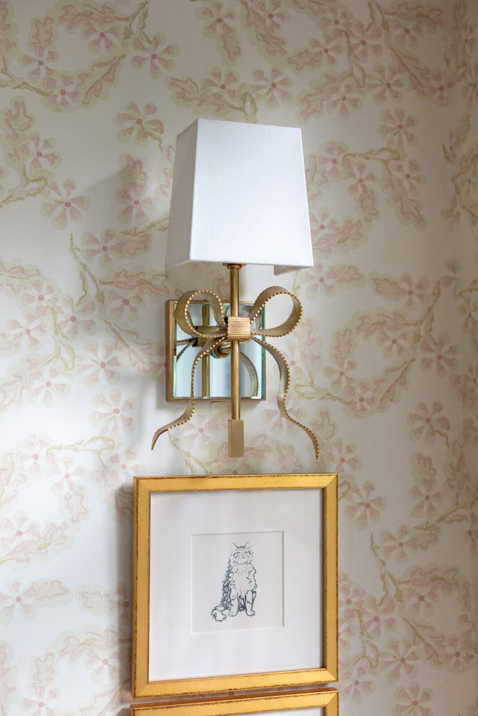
Is distance camera to the brass stem rod seen at (x=234, y=345) smaller than 2 m?
A. No
B. Yes
Answer: B
Measure how much further back the point at (x=425, y=5) is relative to the white lampshade seen at (x=239, y=196).
A. 0.79 m
B. 0.41 m
C. 0.22 m
Answer: C
Calculate the distance from the white lampshade seen at (x=239, y=196) to the gold picture frame seen at (x=144, y=585).
A. 0.45 m
B. 0.25 m
C. 0.14 m
Answer: A
the depth at the gold picture frame seen at (x=144, y=585)?
A. 1.17 m
B. 0.79 m
Answer: A
The point at (x=92, y=577) to the framed artwork seen at (x=234, y=583), how far?
A. 0.28 m
B. 0.16 m
Answer: B
Estimate, in the real 3D scene, the distance from the point at (x=397, y=255) to the brass stem rod seen at (x=234, y=345).
A. 0.17 m
B. 0.27 m
Answer: B
